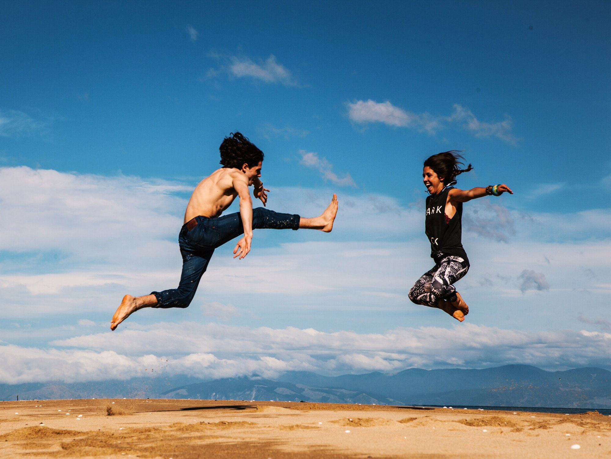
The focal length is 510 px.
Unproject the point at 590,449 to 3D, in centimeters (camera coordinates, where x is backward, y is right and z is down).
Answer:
(-479, 267, 206)

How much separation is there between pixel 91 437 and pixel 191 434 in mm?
1140

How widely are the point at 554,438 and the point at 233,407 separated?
6079 mm

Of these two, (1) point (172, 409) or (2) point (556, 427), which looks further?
(1) point (172, 409)

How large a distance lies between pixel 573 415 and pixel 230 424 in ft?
19.4

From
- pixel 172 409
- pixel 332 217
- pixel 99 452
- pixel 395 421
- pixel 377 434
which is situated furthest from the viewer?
pixel 172 409

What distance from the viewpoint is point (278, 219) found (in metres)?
7.79

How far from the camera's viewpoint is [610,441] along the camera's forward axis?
5406 mm

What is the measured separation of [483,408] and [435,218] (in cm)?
477

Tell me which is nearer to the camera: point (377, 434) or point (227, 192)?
point (377, 434)

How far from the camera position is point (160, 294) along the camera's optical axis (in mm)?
7605

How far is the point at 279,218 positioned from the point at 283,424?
2.93m

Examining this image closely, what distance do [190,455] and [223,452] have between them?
30 cm

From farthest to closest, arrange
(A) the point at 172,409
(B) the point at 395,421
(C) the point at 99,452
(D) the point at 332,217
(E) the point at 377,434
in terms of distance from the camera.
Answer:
(A) the point at 172,409 → (D) the point at 332,217 → (B) the point at 395,421 → (E) the point at 377,434 → (C) the point at 99,452

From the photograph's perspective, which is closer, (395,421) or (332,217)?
(395,421)

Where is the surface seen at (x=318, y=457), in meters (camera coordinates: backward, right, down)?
(-4.37, 0.11, 1.94)

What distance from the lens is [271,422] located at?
22.7 ft

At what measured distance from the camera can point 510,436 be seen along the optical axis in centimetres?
563

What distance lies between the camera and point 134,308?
24.1ft

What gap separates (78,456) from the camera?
4719 mm

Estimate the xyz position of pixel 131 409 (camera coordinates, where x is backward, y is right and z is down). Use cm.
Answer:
(-991, -337, 348)

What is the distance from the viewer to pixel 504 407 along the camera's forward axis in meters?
11.7

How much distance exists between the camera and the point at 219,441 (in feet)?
17.6
